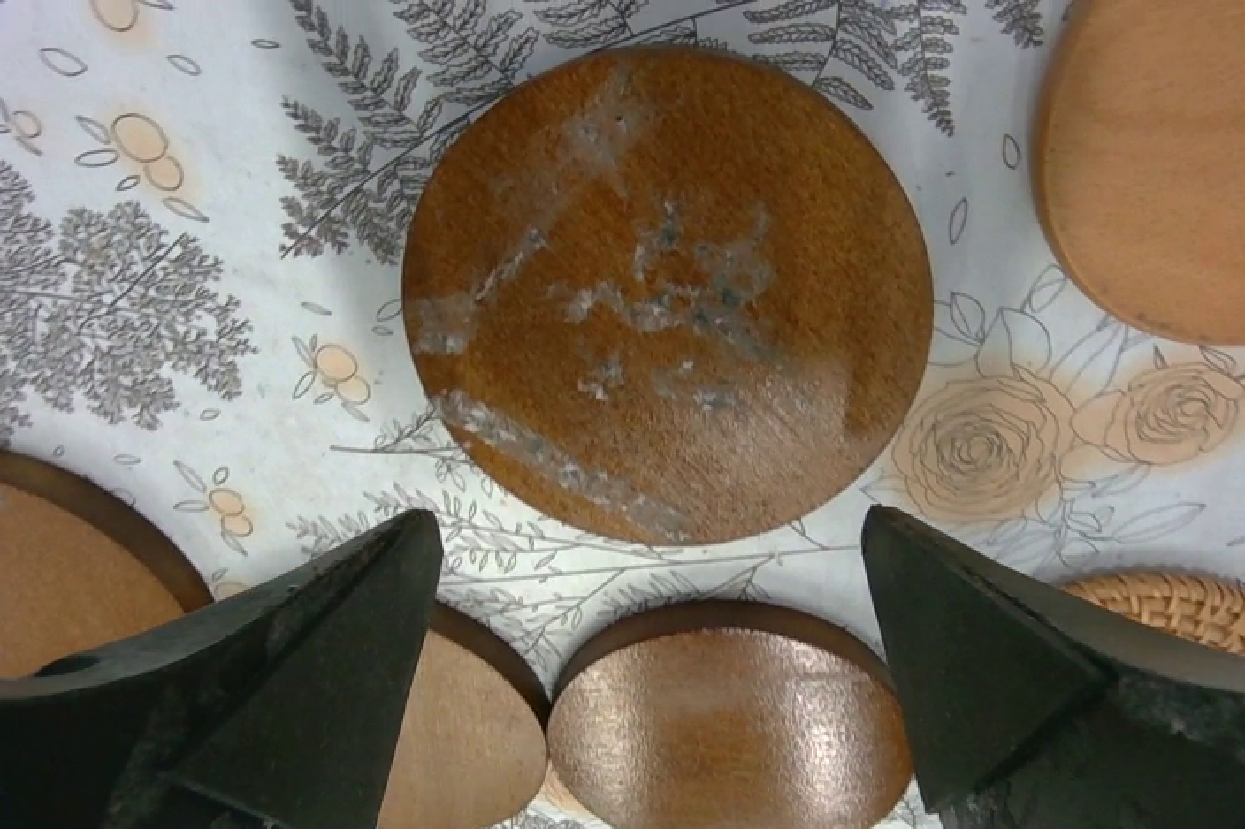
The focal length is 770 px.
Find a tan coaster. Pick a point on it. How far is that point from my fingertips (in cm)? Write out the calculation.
Where the fingertips would meet: at (650, 527), depth ≈ 14.9 cm
Tan coaster: at (671, 290), depth ≈ 15.2 cm
Forward = object depth - fingertip depth = 15.2 - 14.9 = 0.3 cm
Right of the fingertips ≈ 0.4 cm
Down from the fingertips ≈ -4.7 cm
Straight-line distance = √(forward² + right² + down²) = √(0.3² + 0.4² + (-4.7)²) = 4.7 cm
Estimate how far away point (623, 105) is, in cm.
13.6
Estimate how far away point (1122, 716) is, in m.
0.068
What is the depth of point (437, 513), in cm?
20.3
